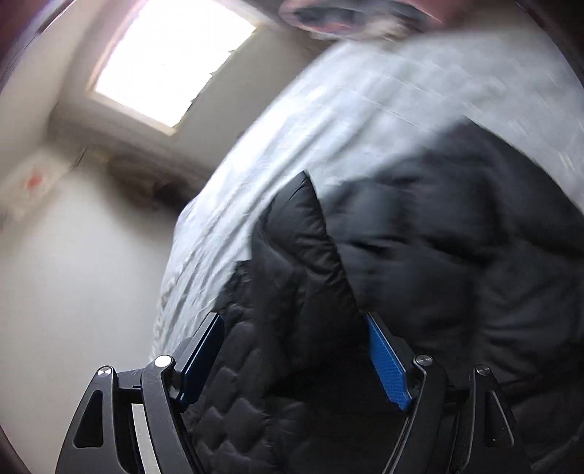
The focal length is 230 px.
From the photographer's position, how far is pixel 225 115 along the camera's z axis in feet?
6.062

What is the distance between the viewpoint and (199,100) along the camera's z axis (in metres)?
1.677

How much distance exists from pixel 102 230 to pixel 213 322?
209.7 centimetres

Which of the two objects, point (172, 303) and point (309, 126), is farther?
point (172, 303)

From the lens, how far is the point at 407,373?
66 millimetres

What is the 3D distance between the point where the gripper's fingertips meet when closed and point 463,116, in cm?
28.7

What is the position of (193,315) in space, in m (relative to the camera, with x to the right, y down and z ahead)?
(-0.276, 0.160, 0.555)

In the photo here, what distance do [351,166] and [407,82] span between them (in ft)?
0.685

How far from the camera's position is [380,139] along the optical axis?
0.272 metres

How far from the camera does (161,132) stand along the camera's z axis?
1.816m

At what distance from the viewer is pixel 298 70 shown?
1605 mm

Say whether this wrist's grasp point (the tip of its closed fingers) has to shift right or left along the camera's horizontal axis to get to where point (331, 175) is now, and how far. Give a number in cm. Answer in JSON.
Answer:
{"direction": "right", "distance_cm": 5.3}

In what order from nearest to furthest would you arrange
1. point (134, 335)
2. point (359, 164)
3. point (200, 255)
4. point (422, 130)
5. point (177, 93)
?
point (422, 130) → point (359, 164) → point (200, 255) → point (134, 335) → point (177, 93)

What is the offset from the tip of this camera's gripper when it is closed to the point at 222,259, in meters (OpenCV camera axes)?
(-0.177, -0.028, 0.397)

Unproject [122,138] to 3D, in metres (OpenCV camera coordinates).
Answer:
(-1.808, -1.237, 1.600)

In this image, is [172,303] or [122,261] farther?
[122,261]

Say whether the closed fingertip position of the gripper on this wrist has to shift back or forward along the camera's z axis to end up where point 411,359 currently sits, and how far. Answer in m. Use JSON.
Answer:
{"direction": "back", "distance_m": 0.057}

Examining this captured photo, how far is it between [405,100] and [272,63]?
203.7 centimetres

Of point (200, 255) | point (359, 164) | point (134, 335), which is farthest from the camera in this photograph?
point (134, 335)

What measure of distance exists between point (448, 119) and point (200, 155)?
96.35 inches

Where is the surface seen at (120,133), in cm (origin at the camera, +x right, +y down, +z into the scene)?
(-182.9, -128.5, 157.0)

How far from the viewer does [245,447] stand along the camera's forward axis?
6.83 inches

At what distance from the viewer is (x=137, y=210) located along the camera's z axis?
6.121ft

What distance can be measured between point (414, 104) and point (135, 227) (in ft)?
7.428

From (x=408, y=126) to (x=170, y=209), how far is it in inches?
101.72

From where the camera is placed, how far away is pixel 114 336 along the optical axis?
1077 mm

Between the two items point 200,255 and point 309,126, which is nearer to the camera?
point 309,126
